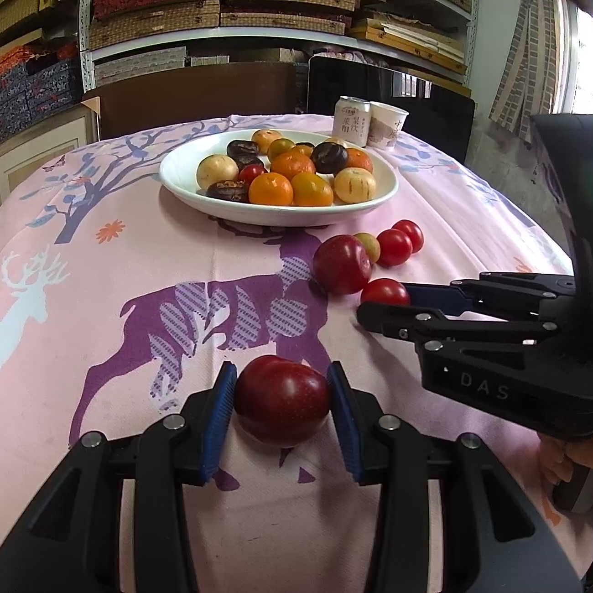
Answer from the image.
### If the box drawn around the tomato near [385, 292] is expanded until it covers the dark red plum too, which vertical edge of the box stays where it was, the right or left one?
A: left
B: right
B

### If the two objects were slid sideways until they lined up along the camera's line of sight, which would block the other from view, the tomato near [385, 292] or the dark red plum?
A: the dark red plum
B: the tomato
A

### With the camera looking straight north, which compass direction, east or west, leads from the tomato near [385, 292] toward the dark red plum?
A: west
B: east
A

